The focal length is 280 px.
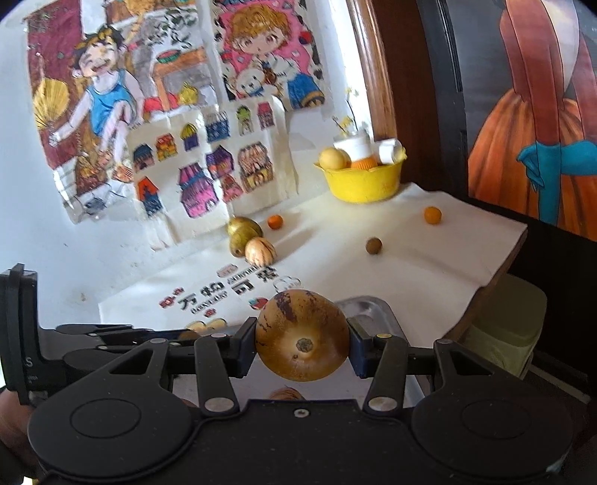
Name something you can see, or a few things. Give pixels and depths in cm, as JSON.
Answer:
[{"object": "pear", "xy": [302, 341], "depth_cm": 11.4}]

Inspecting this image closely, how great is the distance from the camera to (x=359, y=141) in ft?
1.798

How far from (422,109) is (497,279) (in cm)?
53.2

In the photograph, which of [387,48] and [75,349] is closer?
[75,349]

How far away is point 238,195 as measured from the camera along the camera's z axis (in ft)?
1.913

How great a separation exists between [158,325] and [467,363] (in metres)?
0.434

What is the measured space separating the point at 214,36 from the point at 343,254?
0.517 metres

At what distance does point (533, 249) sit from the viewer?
598 millimetres

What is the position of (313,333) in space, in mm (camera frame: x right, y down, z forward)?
(5, 32, 115)

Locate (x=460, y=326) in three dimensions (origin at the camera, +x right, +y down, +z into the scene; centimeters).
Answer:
(19.0, 8.2, 28.7)

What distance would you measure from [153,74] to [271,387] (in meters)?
0.563

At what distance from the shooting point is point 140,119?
419 mm

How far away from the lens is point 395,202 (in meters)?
0.588

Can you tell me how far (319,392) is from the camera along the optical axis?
0.257 m

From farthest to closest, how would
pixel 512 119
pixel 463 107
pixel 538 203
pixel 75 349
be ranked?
pixel 463 107 → pixel 538 203 → pixel 512 119 → pixel 75 349

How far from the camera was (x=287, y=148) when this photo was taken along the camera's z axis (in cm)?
61.8

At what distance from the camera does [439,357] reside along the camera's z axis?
0.253 ft

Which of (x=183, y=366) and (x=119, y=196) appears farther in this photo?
(x=119, y=196)
